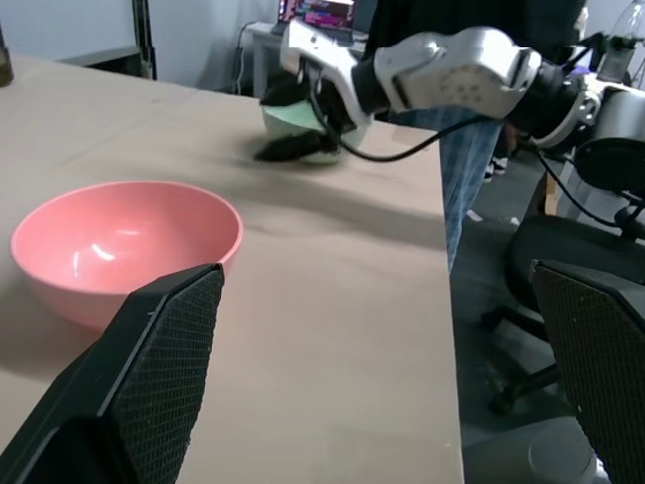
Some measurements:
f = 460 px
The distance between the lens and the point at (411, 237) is 0.425 m.
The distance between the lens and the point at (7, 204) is 0.401 m.
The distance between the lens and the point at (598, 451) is 0.076 m.
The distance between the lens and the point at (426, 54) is 0.375 m.
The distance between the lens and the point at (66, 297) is 0.252 m.
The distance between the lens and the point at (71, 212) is 0.326 m.
